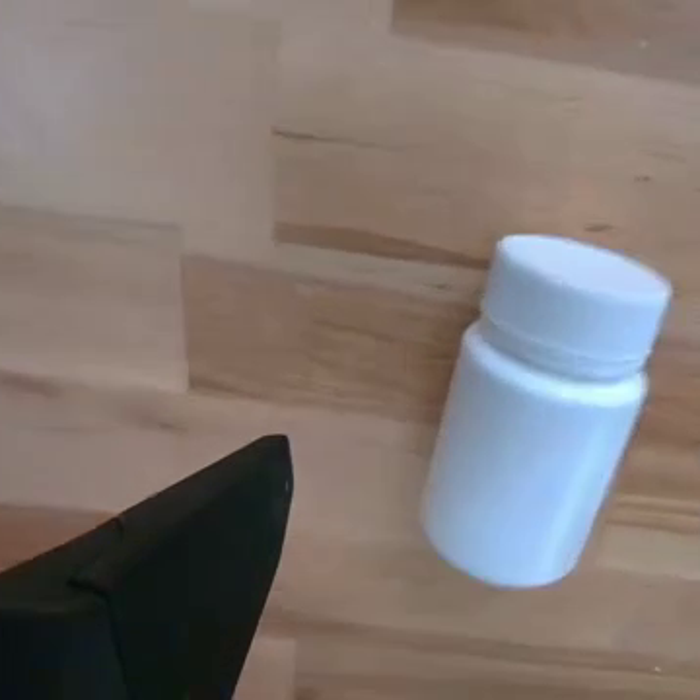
<question>Side of the white cap at pixel (574, 304) with respect to the end effector: left or right? Reply in plain English.</question>
<answer>The answer is right.</answer>
<question>how far ahead along the gripper direction is the white cap at pixel (574, 304)
Reply in plain English.</question>
<answer>17 mm or so.</answer>
<question>Up-down offset from the TCP line to the white bottle at pixel (547, 385), per the wrist camera? Reply in plain English.</question>
<answer>Target offset 7 mm up.</answer>
<question>The white bottle at pixel (547, 385) — how far ahead of the fingertips along the approach axis? Reply in plain English.</question>
<answer>It's 16 mm.</answer>
<question>Which direction and how far sideways to align the fingertips with the white bottle at pixel (547, 385)? Reply in plain English.</question>
<answer>I'd say 9 mm right.</answer>
